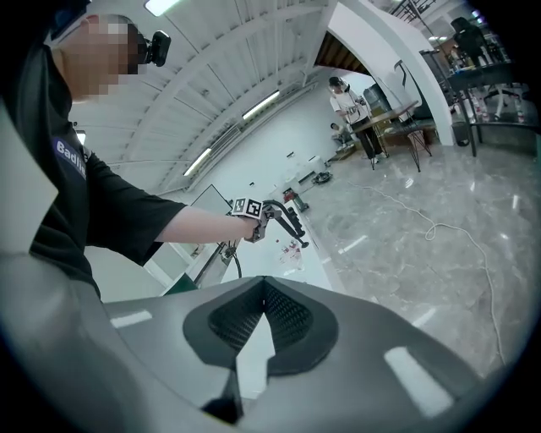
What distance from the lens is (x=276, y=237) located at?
145.8 cm

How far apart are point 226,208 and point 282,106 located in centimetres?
385.6

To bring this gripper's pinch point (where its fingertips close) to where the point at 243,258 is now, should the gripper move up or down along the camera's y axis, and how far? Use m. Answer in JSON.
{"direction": "down", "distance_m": 0.422}

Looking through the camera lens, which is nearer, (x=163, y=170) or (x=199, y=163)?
(x=163, y=170)

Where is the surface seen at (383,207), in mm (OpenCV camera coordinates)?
(1264, -51, 1118)

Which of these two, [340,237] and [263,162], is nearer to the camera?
[340,237]

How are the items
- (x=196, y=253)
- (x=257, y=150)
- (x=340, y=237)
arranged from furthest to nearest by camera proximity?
(x=257, y=150) → (x=196, y=253) → (x=340, y=237)

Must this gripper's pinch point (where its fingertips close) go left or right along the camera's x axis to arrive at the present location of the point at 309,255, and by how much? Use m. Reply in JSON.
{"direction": "right", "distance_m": 0.204}

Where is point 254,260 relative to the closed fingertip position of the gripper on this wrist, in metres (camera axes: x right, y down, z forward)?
(-0.147, 0.474, 1.217)

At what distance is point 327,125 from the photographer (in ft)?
12.658

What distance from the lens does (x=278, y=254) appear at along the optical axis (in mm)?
1453

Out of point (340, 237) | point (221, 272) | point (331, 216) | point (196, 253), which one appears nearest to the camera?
point (340, 237)

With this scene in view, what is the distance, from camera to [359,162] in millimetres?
2445

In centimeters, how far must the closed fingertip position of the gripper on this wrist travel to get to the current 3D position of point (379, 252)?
118.8

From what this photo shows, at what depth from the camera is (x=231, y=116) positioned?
2712mm

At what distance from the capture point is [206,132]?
2.814m

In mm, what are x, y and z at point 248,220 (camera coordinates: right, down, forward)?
(-67, 28, 437)

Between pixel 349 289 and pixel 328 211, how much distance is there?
4.180ft

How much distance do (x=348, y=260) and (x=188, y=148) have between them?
416.5 centimetres

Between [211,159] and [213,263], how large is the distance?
3.492 meters

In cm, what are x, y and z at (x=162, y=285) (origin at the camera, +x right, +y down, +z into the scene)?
(-254.0, 176.3, 229.0)

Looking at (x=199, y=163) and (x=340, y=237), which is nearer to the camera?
(x=340, y=237)

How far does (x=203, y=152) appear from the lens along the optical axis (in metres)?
3.226

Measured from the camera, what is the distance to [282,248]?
1.445 m

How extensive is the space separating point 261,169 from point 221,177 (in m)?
1.580

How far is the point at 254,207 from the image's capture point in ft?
1.438

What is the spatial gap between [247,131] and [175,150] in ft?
7.772
